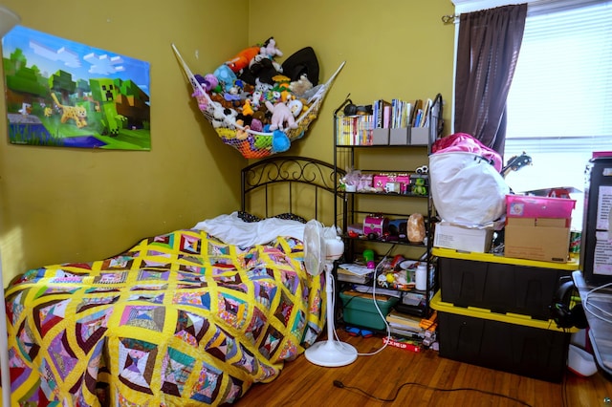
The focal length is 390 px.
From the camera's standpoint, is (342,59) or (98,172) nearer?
(98,172)

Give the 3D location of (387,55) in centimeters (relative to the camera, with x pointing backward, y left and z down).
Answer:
(-290, -60, -108)

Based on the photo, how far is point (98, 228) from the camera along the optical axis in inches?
95.6

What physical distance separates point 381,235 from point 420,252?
1.37 feet

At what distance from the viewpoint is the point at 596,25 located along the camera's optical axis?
2.30 m

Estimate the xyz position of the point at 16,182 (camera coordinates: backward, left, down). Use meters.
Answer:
(-2.03, 1.49, -0.11)

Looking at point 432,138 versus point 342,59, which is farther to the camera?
point 342,59

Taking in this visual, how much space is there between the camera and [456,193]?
2158 mm

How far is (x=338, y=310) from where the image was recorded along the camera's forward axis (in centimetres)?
284

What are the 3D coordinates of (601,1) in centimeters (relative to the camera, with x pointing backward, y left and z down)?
(-226, -169, -116)

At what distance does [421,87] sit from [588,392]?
2.05 m

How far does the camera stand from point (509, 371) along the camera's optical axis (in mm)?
2209

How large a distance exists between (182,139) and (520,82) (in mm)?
2363

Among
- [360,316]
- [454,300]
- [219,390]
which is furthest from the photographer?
[360,316]

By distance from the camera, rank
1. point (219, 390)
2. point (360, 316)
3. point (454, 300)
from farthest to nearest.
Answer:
1. point (360, 316)
2. point (454, 300)
3. point (219, 390)

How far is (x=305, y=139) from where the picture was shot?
330 centimetres

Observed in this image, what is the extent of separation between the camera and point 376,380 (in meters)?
2.13

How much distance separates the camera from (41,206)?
2145mm

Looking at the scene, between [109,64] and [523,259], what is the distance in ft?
8.66

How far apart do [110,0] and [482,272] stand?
2.72 meters

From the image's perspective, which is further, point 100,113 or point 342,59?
point 342,59

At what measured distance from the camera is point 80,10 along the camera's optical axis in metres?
2.24

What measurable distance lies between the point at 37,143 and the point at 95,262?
2.34 feet
